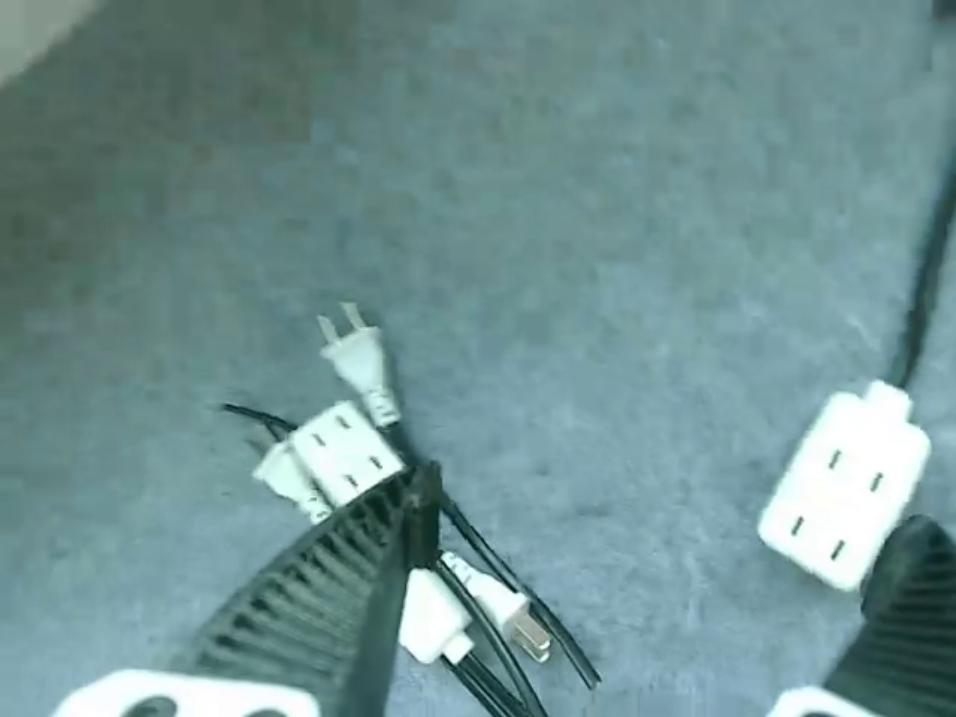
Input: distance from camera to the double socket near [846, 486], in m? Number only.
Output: 0.217
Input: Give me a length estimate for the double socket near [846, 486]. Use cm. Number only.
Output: 6.5
